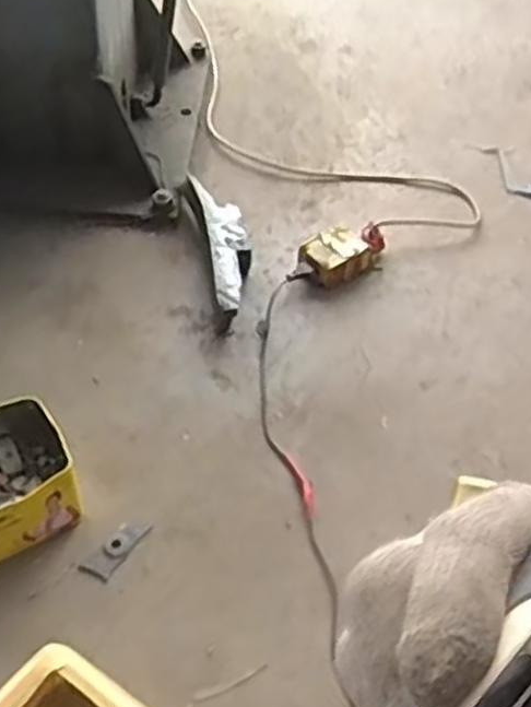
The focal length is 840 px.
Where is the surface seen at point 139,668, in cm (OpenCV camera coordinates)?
(-12.0, 30.0, 81.0)

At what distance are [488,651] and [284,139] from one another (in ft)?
4.26

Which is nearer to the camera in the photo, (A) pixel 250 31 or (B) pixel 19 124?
(B) pixel 19 124

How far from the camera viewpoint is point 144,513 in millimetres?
925

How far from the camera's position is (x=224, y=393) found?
1039 millimetres

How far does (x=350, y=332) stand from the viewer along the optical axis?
112.4 cm

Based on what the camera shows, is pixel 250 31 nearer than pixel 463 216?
No

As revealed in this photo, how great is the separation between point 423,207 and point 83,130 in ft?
1.73

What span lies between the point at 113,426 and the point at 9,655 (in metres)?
0.28

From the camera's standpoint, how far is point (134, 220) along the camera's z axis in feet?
4.08

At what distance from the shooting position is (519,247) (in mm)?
1268

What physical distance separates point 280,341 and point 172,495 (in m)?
0.27

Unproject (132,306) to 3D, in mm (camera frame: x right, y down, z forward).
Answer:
(-178, -63, 1128)

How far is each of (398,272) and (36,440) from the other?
0.56 m

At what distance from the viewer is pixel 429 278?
1200 mm

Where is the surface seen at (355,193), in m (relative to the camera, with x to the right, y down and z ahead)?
(0.144, -0.255, 1.330)

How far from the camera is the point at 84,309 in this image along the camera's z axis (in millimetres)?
1114

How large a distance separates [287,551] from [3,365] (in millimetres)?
418

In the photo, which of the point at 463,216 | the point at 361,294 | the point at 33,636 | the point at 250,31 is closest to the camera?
the point at 33,636

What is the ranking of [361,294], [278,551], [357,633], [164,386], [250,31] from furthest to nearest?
[250,31], [361,294], [164,386], [278,551], [357,633]

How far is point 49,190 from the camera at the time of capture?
123.2 cm

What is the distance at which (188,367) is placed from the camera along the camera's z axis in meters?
1.06
